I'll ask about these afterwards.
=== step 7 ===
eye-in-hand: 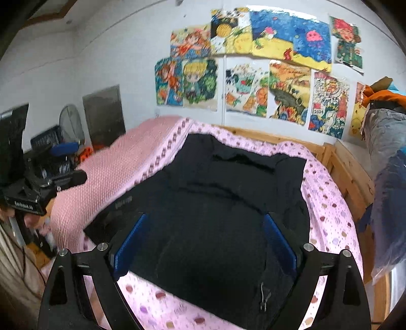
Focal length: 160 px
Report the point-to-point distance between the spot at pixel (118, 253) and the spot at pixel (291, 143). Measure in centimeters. 86.4 centimeters.
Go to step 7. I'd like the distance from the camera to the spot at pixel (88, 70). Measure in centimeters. 123.1 centimeters.
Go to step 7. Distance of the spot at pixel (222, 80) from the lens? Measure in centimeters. 86.6 centimeters.
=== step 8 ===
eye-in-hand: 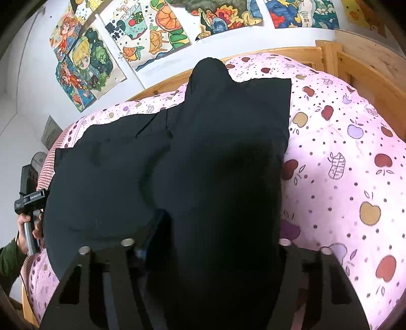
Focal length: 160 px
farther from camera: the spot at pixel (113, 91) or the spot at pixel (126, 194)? The spot at pixel (113, 91).
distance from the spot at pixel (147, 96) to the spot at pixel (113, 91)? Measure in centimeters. 23.8 centimeters.
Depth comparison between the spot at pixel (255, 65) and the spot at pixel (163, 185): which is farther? The spot at pixel (255, 65).
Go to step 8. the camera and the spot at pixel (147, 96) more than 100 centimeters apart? No.
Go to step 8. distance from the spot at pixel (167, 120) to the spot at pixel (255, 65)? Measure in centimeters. 21.1 centimeters.
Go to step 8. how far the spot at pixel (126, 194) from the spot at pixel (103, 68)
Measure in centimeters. 72.1 centimeters.
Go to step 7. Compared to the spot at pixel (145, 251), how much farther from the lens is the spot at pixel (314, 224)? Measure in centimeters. 5.1 centimeters.
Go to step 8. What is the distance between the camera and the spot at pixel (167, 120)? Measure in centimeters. 16.1 centimeters.
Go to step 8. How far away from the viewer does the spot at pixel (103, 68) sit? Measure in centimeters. 48.5 centimeters.
